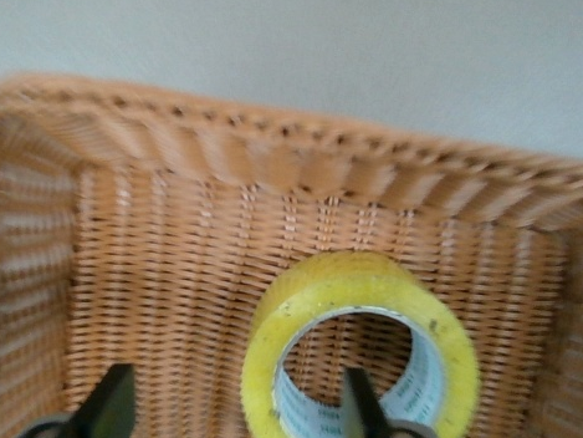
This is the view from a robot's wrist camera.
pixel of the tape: x=297, y=309
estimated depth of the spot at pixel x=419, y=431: 119 mm.
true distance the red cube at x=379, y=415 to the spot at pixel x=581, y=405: Red cube not visible.
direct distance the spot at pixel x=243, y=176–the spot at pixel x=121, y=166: 69 mm.
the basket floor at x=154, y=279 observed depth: 274 mm.
